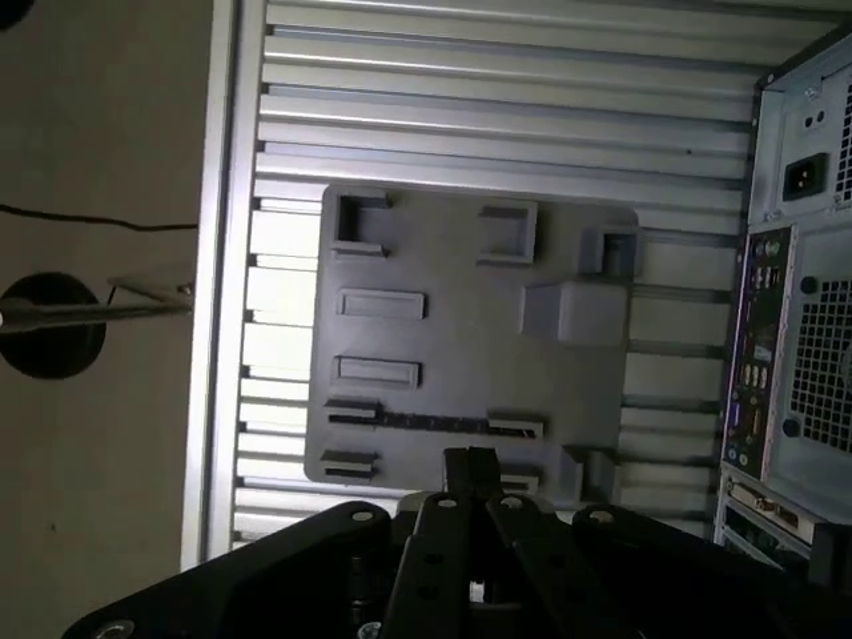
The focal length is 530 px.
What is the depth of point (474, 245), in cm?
35.9
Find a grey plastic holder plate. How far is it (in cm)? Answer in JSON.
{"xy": [462, 333], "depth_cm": 36.1}
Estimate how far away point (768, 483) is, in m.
0.31
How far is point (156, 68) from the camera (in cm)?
113.2
